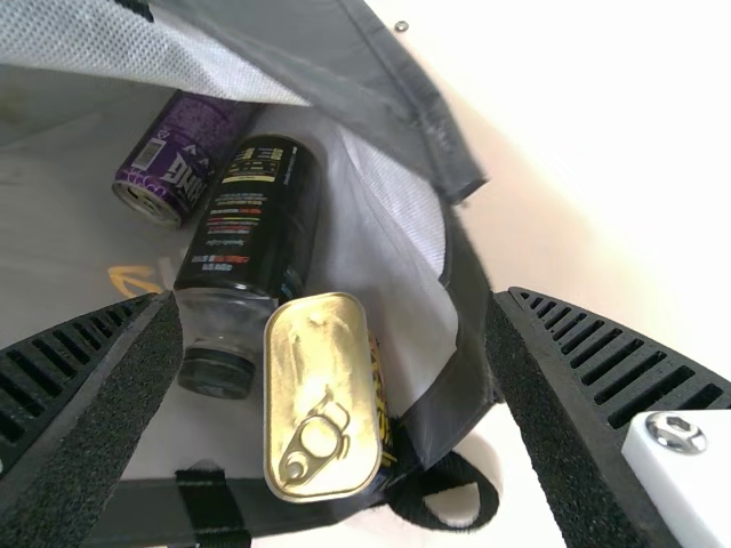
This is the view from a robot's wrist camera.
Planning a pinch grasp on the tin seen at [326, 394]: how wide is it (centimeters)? 5.7 cm
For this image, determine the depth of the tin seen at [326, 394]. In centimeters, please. 21.8 cm
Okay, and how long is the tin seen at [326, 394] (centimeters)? 10.0 cm
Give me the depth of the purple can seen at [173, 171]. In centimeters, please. 30.5 cm
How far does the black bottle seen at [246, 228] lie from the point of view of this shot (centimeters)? 25.5 cm
